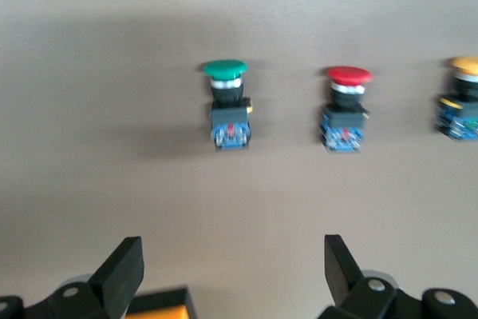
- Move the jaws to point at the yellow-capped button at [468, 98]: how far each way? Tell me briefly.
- Shift 0.217m to the right and 0.073m up.
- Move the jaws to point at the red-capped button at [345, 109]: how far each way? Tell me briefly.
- Shift 0.097m to the right and 0.063m up.
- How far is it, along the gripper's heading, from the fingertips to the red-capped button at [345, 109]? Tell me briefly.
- 0.128m or so.
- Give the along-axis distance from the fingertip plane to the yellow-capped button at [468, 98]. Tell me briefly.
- Something like 0.136m.
